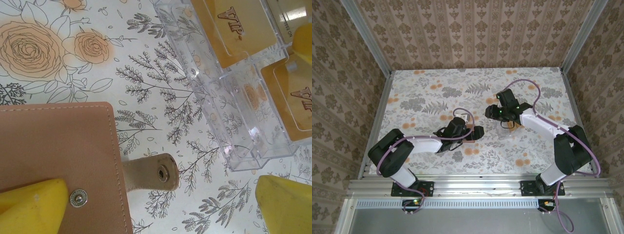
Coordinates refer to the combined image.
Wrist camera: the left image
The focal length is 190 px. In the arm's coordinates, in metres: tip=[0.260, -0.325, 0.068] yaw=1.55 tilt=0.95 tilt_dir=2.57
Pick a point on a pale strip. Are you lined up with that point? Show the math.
Pale strip: pixel (292, 14)
Where the gripper would land if it went straight down: (118, 185)
Gap right in the image: about 0.132 m
Gap up in the image: about 0.154 m
Image right, in the arm's axes = (cos(yaw), sin(yaw)) = (cos(1.55), sin(1.55)) = (0.021, 1.000)
Image up, in the arm's axes = (-sin(yaw), cos(yaw)) = (-1.000, 0.021)
Move = gap right * image right + gap up * image up = 0.132 * (0.021, 1.000) + 0.154 * (-1.000, 0.021) = (-0.151, 0.135) m
Target = tip + move = (0.260, -0.325) + (-0.151, 0.135) = (0.109, -0.190) m
Distance to move = sqrt((-0.151)^2 + 0.135^2) = 0.203 m
Lined up (within 0.02 m)? 0.203 >= 0.02, so no
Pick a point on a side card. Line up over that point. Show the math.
Side card: pixel (292, 104)
Where the gripper would land if it went straight down: (118, 185)
Gap right in the image: about 0.157 m
Gap up in the image: about 0.074 m
Image right, in the arm's axes = (cos(yaw), sin(yaw)) = (cos(1.55), sin(1.55)) = (0.021, 1.000)
Image up, in the arm's axes = (-sin(yaw), cos(yaw)) = (-1.000, 0.021)
Move = gap right * image right + gap up * image up = 0.157 * (0.021, 1.000) + 0.074 * (-1.000, 0.021) = (-0.071, 0.159) m
Target = tip + move = (0.260, -0.325) + (-0.071, 0.159) = (0.189, -0.166) m
Distance to move = sqrt((-0.071)^2 + 0.159^2) = 0.174 m
Lined up before moving (within 0.02 m)? 0.174 >= 0.02, so no
